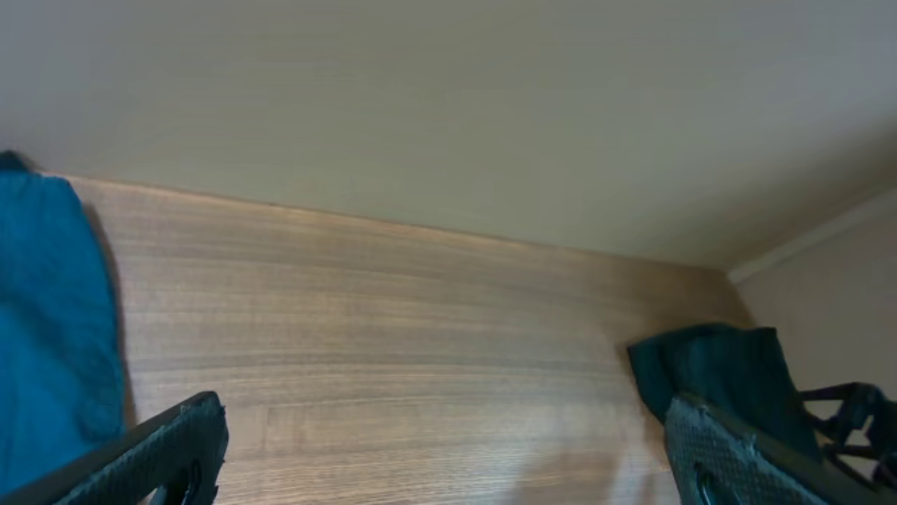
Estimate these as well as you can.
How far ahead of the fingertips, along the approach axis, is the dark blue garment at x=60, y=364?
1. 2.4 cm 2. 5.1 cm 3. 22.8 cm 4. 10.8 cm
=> 3
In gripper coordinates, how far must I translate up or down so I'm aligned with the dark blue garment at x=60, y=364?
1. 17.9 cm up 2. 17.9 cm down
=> 2
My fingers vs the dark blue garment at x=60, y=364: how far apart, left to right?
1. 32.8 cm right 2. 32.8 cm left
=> 2
